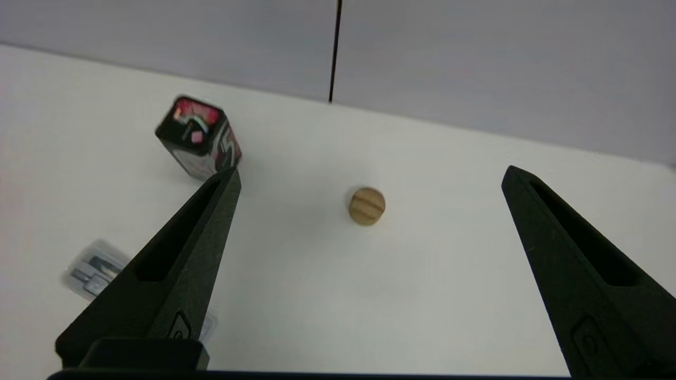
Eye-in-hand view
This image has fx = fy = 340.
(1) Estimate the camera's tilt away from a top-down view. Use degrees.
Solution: Around 22°
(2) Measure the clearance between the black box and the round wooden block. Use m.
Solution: Around 0.11 m
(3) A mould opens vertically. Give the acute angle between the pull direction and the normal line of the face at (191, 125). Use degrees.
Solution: Around 2°
